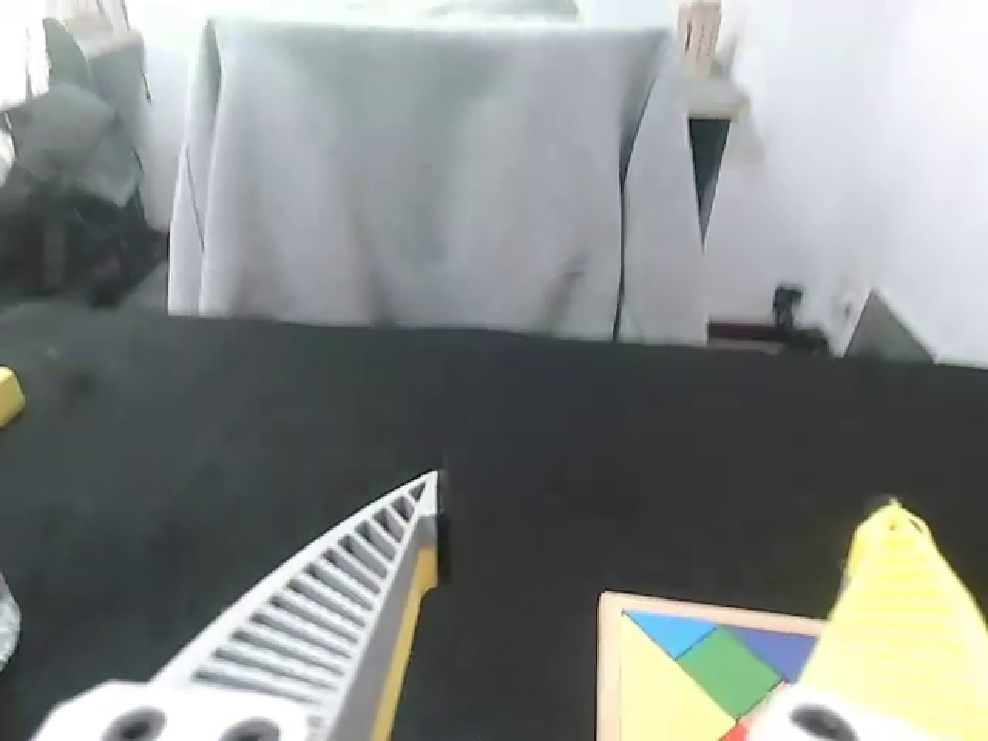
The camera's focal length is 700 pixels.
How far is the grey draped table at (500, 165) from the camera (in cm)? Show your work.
Physical size ≈ 49.7 cm
Edges: (182, 147), (694, 177)
Size in pixels = √((694 − 182)² + (177 − 147)²) = 513 px
Distance from the camera = focal length × physical size ÷ size in pixels = 700 × 49.7 ÷ 513 = 67.8 cm
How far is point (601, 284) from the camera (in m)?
0.692
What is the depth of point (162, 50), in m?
1.844
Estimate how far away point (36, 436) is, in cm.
49.3
